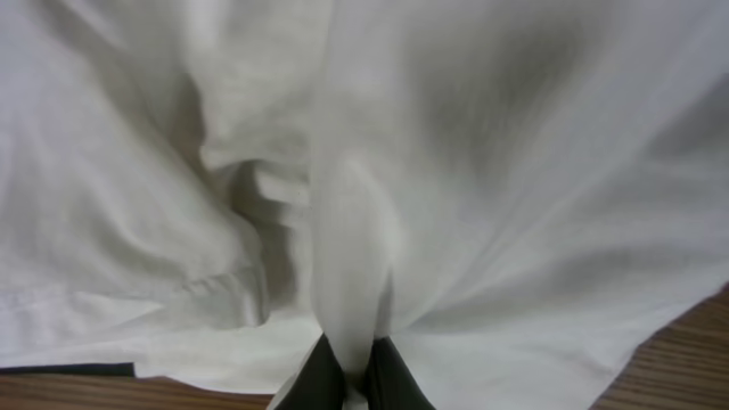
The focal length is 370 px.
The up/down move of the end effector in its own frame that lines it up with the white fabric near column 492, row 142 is 3.8 cm up.
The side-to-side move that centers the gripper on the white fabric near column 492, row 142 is 4.4 cm to the right.
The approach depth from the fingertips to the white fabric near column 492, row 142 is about 4.9 cm.
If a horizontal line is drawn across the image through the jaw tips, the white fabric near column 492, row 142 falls above it.
